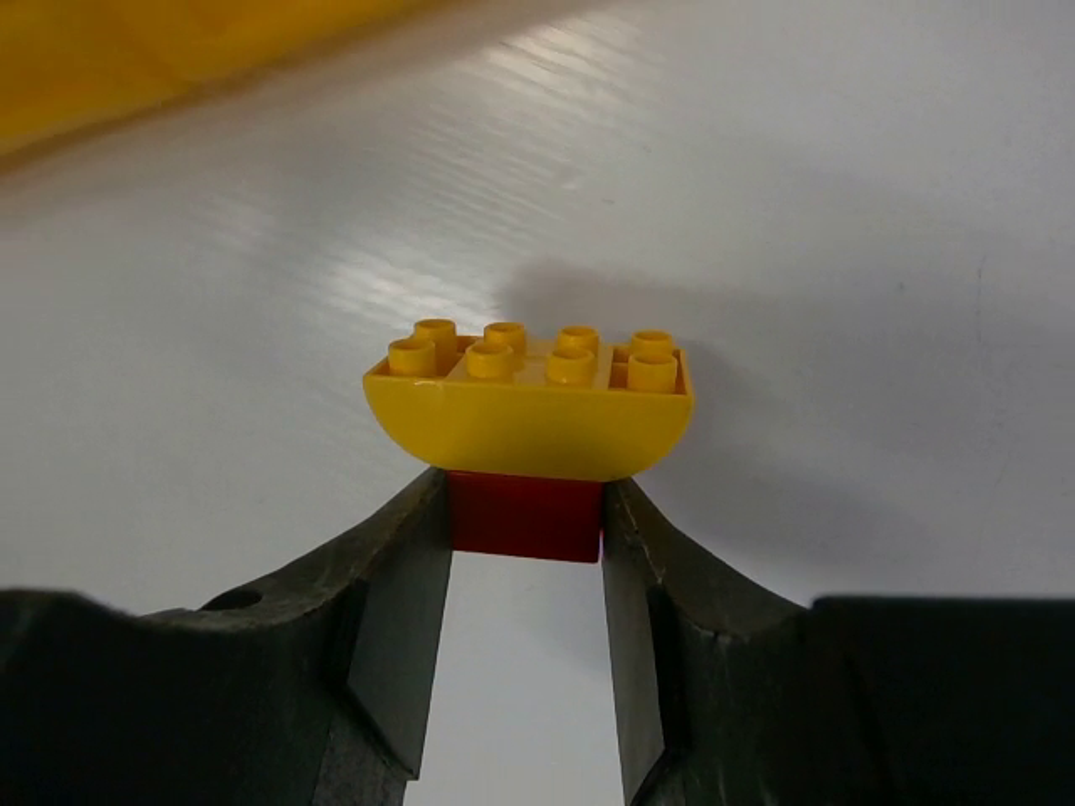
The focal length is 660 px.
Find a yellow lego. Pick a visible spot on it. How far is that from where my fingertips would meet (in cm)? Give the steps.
Where the fingertips would meet: at (527, 481), depth ≈ 14.9 cm
Yellow lego: at (576, 407), depth ≈ 12.0 cm
Ahead = object depth − fingertip depth = 12.0 − 14.9 = -2.9 cm
Right of the fingertips ≈ 1.0 cm
Down from the fingertips ≈ -1.7 cm
Total distance = √(ahead² + right² + down²) = √((-2.9)² + 1.0² + (-1.7)²) = 3.5 cm
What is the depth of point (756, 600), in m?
0.077
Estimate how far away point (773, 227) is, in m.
0.165
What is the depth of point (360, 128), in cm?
17.7
